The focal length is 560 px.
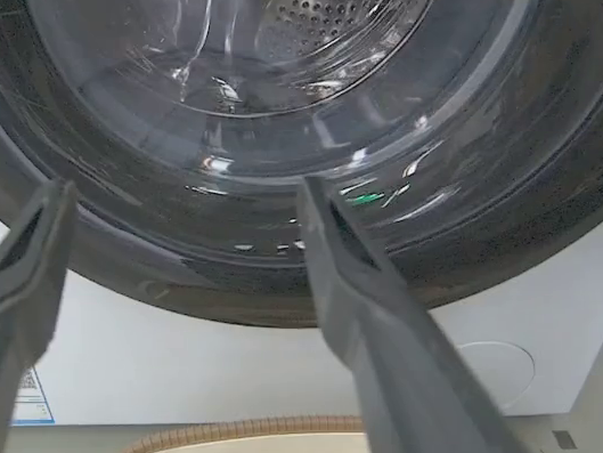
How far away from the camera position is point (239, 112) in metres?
0.409

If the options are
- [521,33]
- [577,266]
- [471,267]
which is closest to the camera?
[521,33]

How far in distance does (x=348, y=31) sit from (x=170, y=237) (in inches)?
7.49

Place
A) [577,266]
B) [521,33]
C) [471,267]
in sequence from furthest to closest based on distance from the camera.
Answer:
1. [577,266]
2. [471,267]
3. [521,33]

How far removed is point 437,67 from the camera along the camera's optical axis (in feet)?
1.286

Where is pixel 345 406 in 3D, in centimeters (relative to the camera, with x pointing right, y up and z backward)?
(4.0, -17.4, -57.7)

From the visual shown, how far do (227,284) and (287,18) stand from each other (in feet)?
0.630

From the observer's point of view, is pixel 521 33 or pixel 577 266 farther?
pixel 577 266

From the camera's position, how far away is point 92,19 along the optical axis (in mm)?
343

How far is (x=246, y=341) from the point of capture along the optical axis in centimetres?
50.6

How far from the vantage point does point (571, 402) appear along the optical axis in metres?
0.607

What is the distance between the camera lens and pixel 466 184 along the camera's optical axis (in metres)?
0.388

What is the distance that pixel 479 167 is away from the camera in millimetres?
384

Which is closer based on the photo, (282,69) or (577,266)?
(282,69)

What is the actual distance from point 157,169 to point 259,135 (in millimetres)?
81

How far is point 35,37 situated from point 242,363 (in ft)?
1.098

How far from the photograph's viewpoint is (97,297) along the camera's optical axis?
0.457 meters

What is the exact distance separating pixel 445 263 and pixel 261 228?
12.8cm

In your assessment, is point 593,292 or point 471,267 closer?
point 471,267

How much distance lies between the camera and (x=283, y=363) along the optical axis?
527 millimetres

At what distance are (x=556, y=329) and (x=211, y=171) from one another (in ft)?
1.102

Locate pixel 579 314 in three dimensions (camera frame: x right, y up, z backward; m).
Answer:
(0.232, -0.073, -0.526)

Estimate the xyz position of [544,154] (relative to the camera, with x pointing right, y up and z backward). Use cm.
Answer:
(14.9, 4.6, -37.2)
